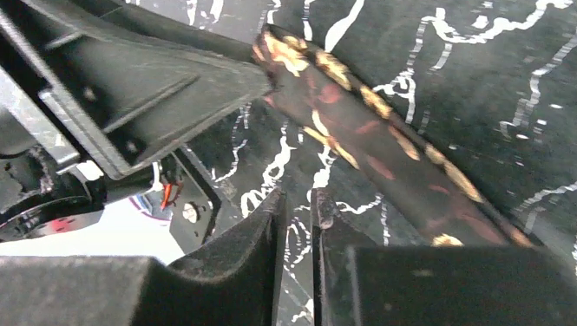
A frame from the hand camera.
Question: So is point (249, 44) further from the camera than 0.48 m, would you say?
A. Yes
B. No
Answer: B

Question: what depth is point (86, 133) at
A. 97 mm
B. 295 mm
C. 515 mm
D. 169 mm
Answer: D

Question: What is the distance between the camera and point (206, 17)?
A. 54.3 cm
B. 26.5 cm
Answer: B

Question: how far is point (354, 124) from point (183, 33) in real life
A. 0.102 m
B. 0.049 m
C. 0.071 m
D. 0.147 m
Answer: A

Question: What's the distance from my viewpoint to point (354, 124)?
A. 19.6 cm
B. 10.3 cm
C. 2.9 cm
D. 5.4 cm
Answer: A

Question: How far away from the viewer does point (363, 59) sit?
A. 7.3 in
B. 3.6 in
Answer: A

